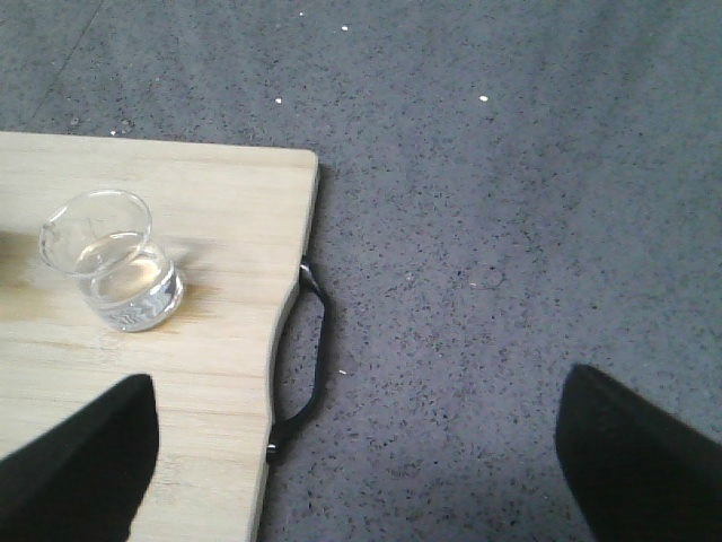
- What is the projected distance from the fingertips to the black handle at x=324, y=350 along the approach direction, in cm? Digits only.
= 16.2
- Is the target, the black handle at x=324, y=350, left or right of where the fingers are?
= left
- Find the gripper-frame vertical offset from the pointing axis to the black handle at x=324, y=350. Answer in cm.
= 7.9 down
